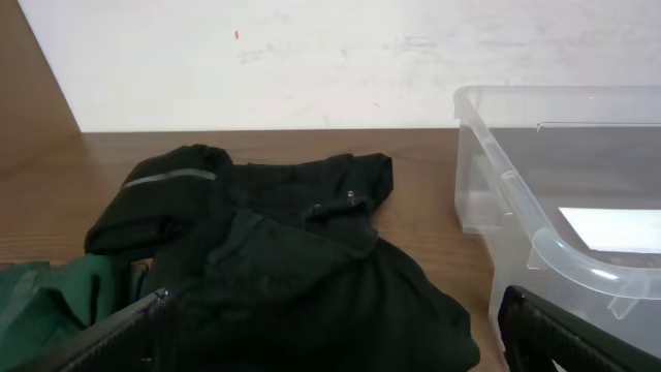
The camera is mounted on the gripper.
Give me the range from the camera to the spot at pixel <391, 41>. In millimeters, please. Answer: 530 mm
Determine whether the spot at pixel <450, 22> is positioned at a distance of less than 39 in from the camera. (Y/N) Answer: Y
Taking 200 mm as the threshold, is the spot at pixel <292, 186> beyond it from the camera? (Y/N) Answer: Y
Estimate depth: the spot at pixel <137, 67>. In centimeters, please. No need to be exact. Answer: 58 cm
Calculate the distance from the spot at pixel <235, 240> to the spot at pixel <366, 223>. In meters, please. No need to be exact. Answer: 0.11 m
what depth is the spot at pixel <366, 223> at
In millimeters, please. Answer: 282 mm
